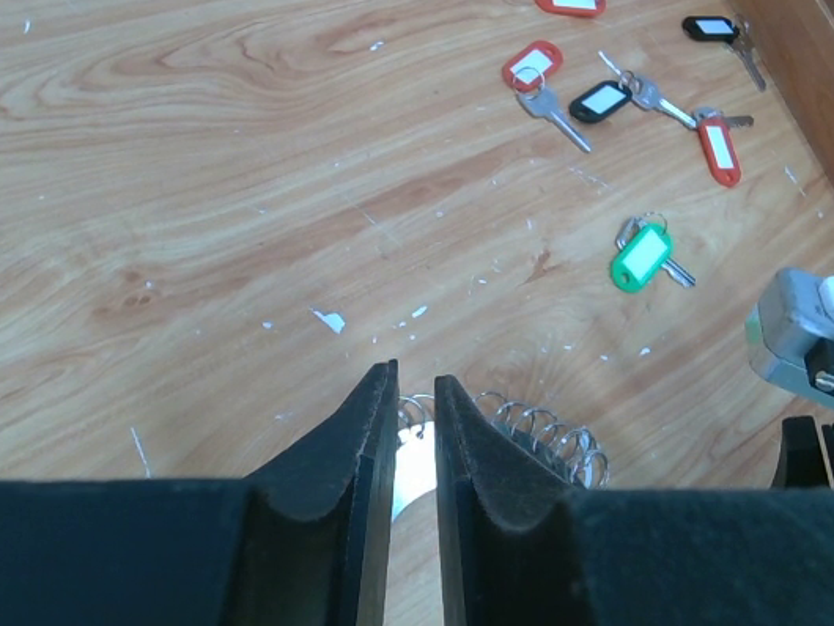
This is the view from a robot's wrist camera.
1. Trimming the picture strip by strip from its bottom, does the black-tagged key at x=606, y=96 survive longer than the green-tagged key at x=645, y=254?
yes
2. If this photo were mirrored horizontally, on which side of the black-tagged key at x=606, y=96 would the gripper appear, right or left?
right
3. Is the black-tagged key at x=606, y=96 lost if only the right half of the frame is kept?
no
